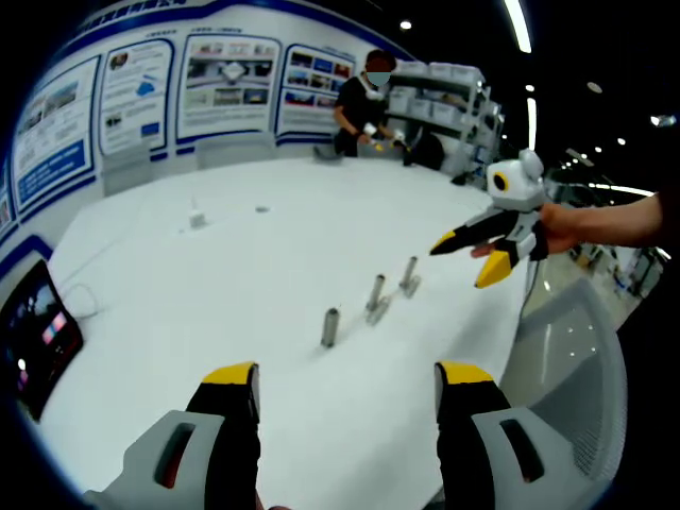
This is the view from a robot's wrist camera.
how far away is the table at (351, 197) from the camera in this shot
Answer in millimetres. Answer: 700
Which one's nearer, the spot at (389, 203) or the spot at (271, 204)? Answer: spot at (271, 204)
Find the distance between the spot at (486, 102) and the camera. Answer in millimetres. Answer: 1855
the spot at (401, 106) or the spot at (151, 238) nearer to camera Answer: spot at (151, 238)
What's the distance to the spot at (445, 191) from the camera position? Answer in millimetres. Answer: 1064
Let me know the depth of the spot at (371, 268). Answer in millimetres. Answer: 397
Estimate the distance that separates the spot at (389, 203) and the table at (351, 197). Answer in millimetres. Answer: 127
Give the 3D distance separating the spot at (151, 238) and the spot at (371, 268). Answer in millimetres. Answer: 475
